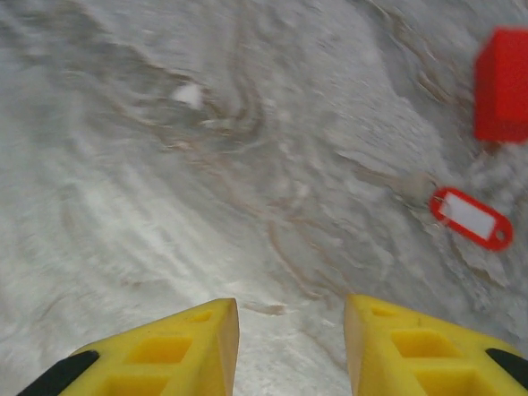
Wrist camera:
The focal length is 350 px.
If you covered the left half of this photo with your hand, would most of the red block seen at (514, 100) still be visible?
Answer: yes
If detections are sorted by top-left-origin y in descending order, which comes first, the red tag seen at (472, 219) or the red block seen at (514, 100)?
Answer: the red tag
If the robot collected items in top-down order as shown in the photo, which of the red block seen at (514, 100) or the red tag seen at (472, 219) would be collected later?
Answer: the red tag
